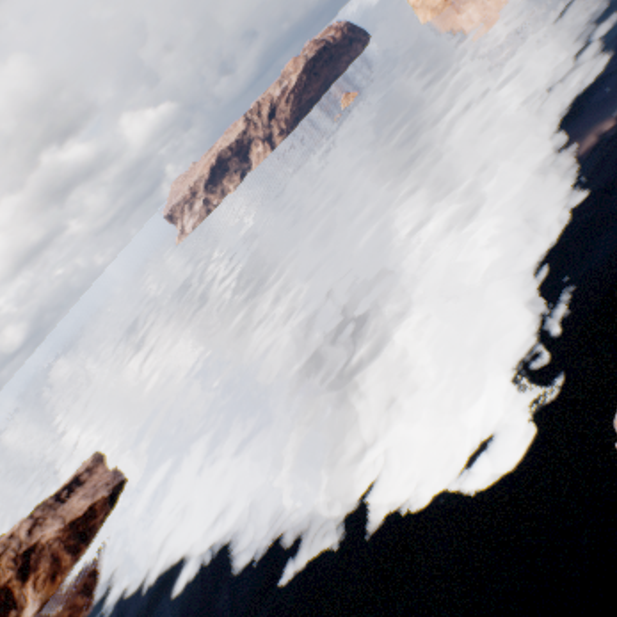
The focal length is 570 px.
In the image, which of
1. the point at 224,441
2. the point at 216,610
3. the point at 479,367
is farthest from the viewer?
the point at 224,441

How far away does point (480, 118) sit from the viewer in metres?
71.7

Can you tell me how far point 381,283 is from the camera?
61984 millimetres

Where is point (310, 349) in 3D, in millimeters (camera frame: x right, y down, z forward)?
(37, 4330, 64420)

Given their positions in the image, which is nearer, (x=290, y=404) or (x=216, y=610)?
(x=216, y=610)

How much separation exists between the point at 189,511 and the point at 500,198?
146 ft

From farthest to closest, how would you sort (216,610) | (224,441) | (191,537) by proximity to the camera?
(224,441) → (191,537) → (216,610)

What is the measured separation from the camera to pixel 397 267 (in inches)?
2425

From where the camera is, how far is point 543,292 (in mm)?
41907

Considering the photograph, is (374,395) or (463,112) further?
(463,112)

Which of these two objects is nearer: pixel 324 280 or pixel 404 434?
pixel 404 434

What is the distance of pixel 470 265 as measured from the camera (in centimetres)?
5131

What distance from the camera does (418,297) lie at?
54.2 meters

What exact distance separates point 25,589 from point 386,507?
57.8 meters

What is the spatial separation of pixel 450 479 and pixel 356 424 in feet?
40.6

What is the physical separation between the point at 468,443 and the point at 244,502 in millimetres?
24124

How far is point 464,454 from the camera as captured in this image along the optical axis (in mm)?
37527

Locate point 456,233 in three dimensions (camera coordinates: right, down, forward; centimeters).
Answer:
(1441, -759, 5693)

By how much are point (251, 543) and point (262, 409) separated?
17023 millimetres

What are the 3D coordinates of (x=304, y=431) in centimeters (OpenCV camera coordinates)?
(-48, 1110, 5380)

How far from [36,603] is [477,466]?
6400cm

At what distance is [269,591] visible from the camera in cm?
4285

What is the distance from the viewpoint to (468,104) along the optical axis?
7834 cm
